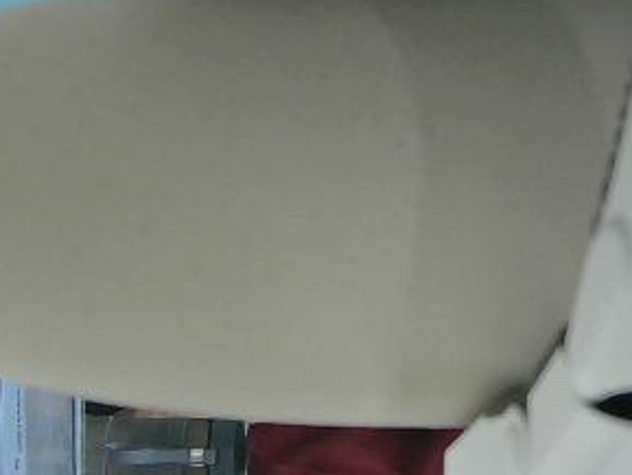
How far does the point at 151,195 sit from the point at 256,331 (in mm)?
17

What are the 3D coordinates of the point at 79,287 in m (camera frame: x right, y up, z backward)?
(-0.024, -0.005, -0.108)

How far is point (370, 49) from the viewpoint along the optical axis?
0.100 m

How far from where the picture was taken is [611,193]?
0.084m

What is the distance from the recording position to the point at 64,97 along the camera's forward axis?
107 mm

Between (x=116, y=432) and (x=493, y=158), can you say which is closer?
(x=493, y=158)

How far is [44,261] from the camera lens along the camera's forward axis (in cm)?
10.8

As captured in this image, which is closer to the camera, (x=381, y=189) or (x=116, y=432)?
(x=381, y=189)

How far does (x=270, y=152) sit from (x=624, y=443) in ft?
0.151

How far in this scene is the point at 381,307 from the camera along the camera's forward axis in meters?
0.100

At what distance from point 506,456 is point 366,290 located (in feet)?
0.092

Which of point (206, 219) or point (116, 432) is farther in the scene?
point (116, 432)

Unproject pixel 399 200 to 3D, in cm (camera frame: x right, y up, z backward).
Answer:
(0.8, 0.4, -9.7)

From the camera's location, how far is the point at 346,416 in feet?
0.360

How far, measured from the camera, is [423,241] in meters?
0.097

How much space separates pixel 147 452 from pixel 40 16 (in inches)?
36.77

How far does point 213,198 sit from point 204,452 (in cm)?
93.9

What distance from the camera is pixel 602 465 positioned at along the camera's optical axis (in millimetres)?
104

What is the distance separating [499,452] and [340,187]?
3.7 centimetres

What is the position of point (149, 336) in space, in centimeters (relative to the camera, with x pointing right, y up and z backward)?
(-1.7, -1.0, -10.8)

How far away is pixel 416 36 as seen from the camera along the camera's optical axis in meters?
0.100
